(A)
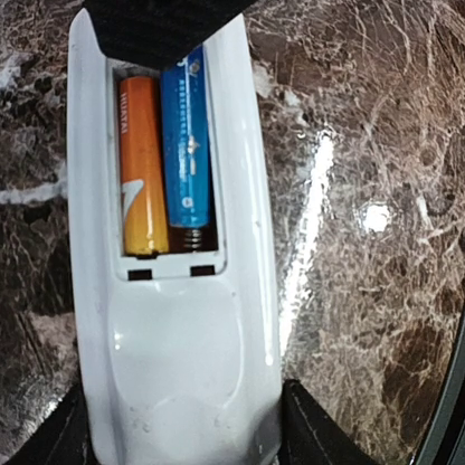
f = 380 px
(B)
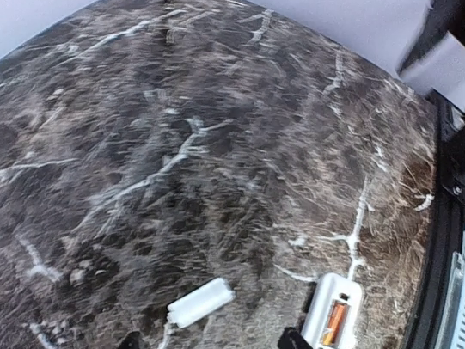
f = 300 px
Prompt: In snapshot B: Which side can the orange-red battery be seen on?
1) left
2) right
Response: 2

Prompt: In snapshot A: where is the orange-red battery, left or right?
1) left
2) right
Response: 1

